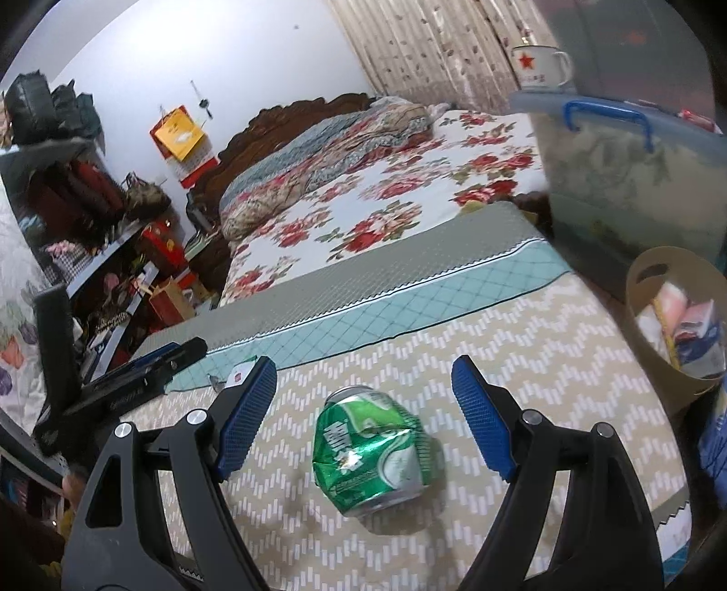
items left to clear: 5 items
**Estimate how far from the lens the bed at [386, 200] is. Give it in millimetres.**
859

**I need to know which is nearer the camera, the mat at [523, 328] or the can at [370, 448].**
can

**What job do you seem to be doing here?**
Clearing rubbish off a table

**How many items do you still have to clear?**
I still have 5 items to clear.

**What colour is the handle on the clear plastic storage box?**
The handle is blue.

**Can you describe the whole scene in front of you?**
I'm looking over a table with a patterned cloth, where a crumpled shiny item lies between my gripper fingers. A bin with some rubbish in it and clear storage boxes are on the right. Behind the table there is a bed with floral bedding, and cluttered shelves stand on the left.

